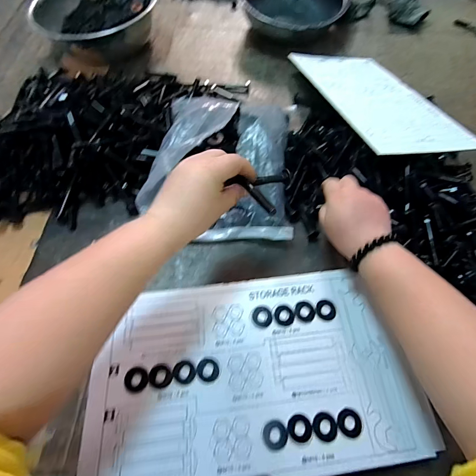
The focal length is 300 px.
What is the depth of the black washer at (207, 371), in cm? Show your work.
Endpoints: (207, 358), (207, 382)
True size ≈ 2.6 cm
Size in the image = 382 - 358 = 24 px
Distance = focal length · true size / size in the image = 300 · 2.6 / 24 = 32.5 cm
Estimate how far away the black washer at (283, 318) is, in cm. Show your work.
Endpoints: (284, 305), (284, 326)
True size ≈ 2.4 cm
Size in the image = 326 - 305 = 21 px
Distance = focal length · true size / size in the image = 300 · 2.4 / 21 = 34.3 cm
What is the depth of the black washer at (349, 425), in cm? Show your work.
Endpoints: (349, 408), (349, 438)
True size ≈ 2.9 cm
Size in the image = 438 - 408 = 30 px
Distance = focal length · true size / size in the image = 300 · 2.9 / 30 = 29.0 cm
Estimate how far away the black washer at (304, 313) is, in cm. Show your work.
Endpoints: (305, 301), (305, 322)
True size ≈ 2.5 cm
Size in the image = 322 - 301 = 21 px
Distance = focal length · true size / size in the image = 300 · 2.5 / 21 = 35.7 cm
